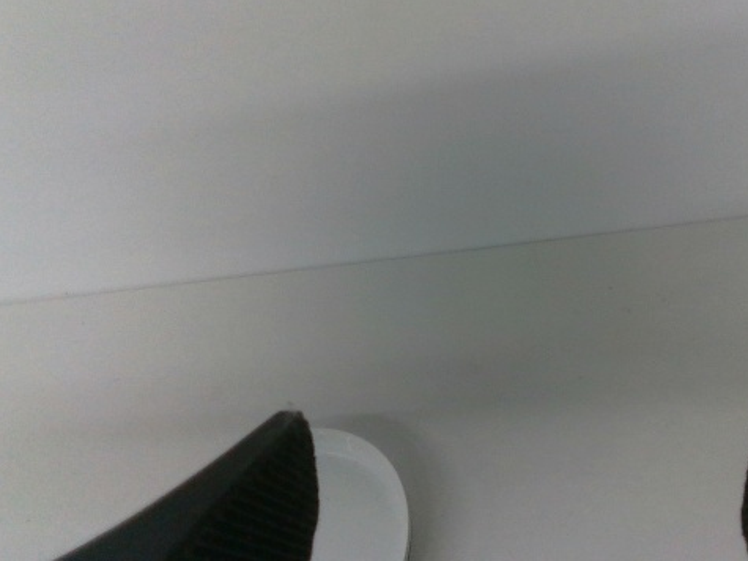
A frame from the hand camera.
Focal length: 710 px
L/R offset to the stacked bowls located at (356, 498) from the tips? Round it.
10 cm to the left.
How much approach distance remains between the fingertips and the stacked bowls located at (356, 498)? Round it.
32 cm or so.
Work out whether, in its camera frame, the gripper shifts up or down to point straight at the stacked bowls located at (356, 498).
Down, toward the stacked bowls located at (356, 498).
